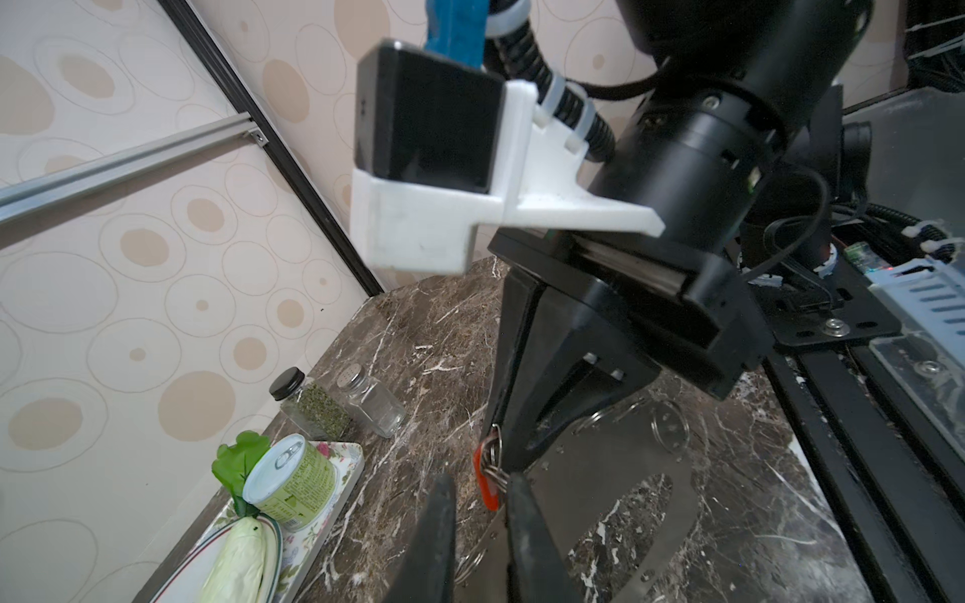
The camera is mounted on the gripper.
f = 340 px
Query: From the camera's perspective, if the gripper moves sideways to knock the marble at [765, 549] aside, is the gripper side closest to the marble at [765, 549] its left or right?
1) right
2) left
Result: 1) right
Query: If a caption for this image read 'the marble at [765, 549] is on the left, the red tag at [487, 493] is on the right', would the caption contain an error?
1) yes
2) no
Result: 1) yes
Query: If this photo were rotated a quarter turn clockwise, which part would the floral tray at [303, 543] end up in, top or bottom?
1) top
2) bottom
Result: 1) top
